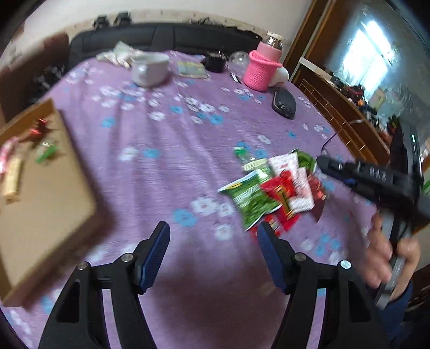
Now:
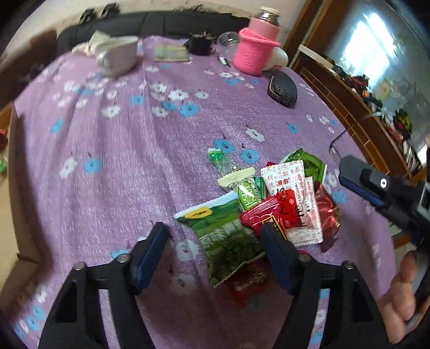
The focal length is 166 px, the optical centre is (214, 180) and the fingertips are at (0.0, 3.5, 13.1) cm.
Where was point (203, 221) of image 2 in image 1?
[235, 189]
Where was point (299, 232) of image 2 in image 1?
[297, 199]
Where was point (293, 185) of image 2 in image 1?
[291, 168]
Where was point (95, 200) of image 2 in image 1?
[158, 176]
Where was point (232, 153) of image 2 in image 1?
[249, 151]
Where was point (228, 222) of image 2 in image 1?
[252, 188]
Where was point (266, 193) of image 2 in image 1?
[274, 173]
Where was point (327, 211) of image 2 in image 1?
[316, 188]
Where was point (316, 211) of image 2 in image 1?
[309, 187]
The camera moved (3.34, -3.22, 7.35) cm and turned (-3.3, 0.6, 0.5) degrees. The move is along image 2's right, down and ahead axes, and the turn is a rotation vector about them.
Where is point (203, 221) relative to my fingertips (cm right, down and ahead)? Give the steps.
In image 1: (235, 189)
Lens distortion: small
With the camera's turn undone = (235, 189) rotated by (3.3, -0.6, -0.5) degrees = (233, 179)
Parallax in y = 179 - 221 = -42 px
Pixels from centre = 179 - 180 = -1 px
Depth = (focal length * move down - pixels from centre * move ahead) / parallax = (166 * (-3.22) - (-1) * 7.35) / (-42) = (-534.52 - (-7.35)) / (-42) = -527.17 / (-42) = 12.6 cm
Right of the camera = (x - centre x) * depth / focal length = (203 - 214) * 12.6 / 166 = -0.8 cm
Down from the camera = (y - centre y) * depth / focal length = (221 - 180) * 12.6 / 166 = 3.1 cm
Offset = (right, down, depth) - fingertips = (-0.8, 3.1, 12.6) - (0.0, 3.5, 13.1) = (-0.8, -0.4, -0.5) cm
Between the fingers? yes
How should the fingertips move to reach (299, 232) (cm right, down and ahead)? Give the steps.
In image 1: (297, 199)
Lens distortion: too large to triangulate
Depth ~ 12.6 cm
Right of the camera ~ 7.5 cm
Down from the camera ~ 4.6 cm
Offset = (right, down, depth) - fingertips = (7.5, 4.6, 12.6) - (0.0, 3.5, 13.1) = (7.5, 1.1, -0.5) cm
Between the fingers? no
